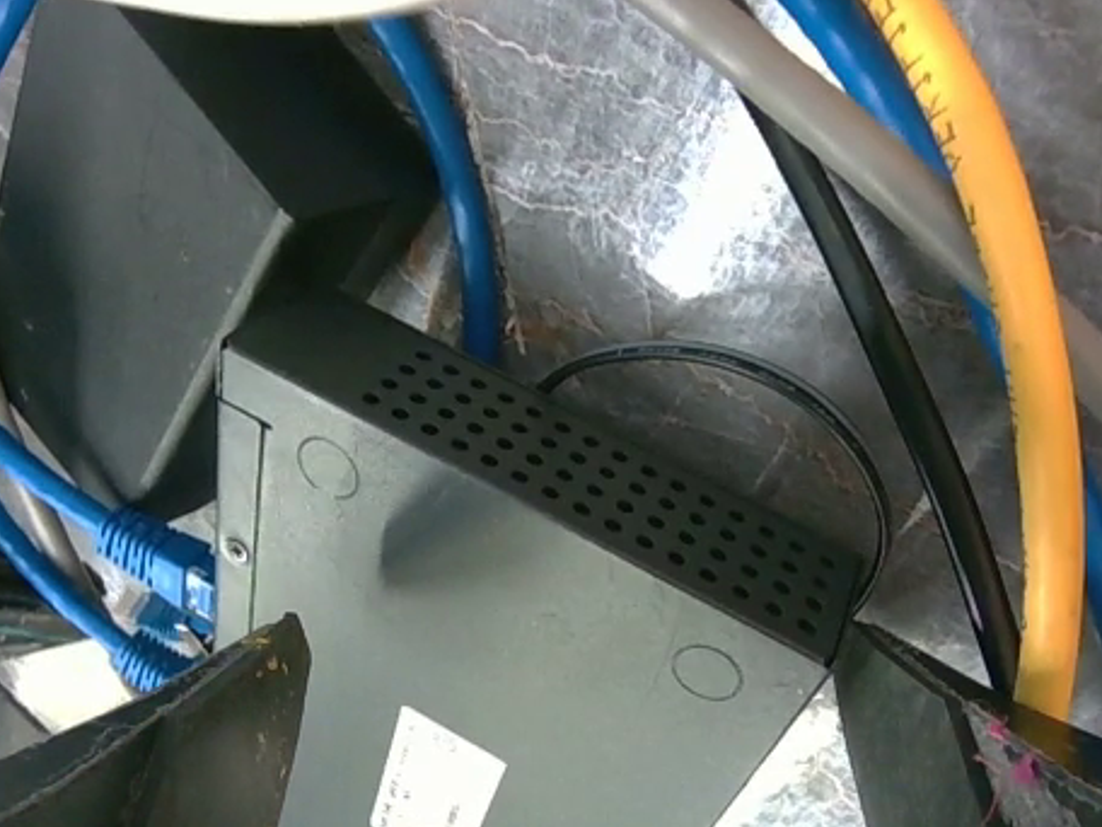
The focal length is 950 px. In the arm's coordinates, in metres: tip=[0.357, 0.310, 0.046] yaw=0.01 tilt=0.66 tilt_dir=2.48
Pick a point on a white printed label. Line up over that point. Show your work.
White printed label: pixel (443, 777)
Spot straight below the gripper: (568, 647)
Gap right in the image ≈ -0.025 m
Gap up in the image ≈ -0.037 m
Image right, in the arm's axes = (cos(yaw), sin(yaw)) = (cos(0.01), sin(0.01)) = (1.000, 0.010)
Image up, in the arm's axes = (-sin(yaw), cos(yaw)) = (-0.010, 1.000)
Move = gap right × image right + gap up × image up = -0.025 × (1.000, 0.010) + (-0.037) × (-0.010, 1.000) = (-0.025, -0.037) m
New position = tip + move = (0.357, 0.310) + (-0.025, -0.037) = (0.332, 0.273) m
Distance to move = √((-0.025)² + (-0.037)²) = 0.045 m
Lined up before the move (within 0.02 m)? 0.045 ≥ 0.02, so no
